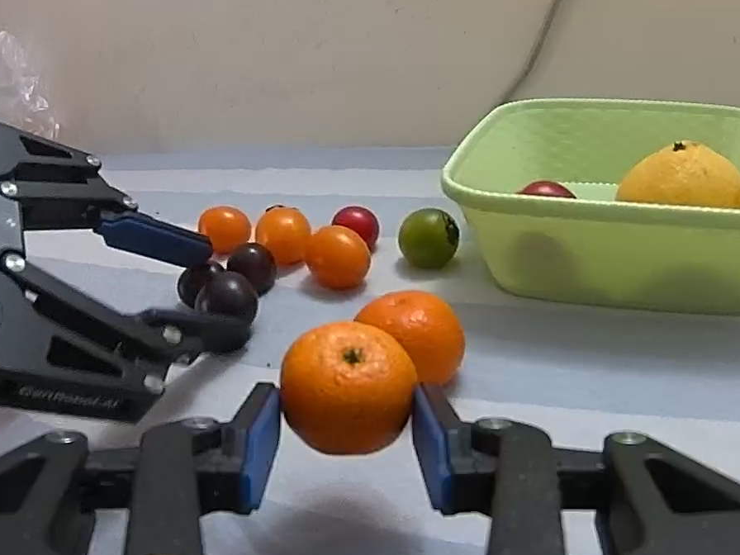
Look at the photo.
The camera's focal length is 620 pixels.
To fit around the orange at (347, 378), the fingers should spread 0.03 m.
When the lemon and the green tomato are compared by camera distance, the farther is the green tomato.
The camera sees the orange at (347, 378) at a depth of 0.14 m.
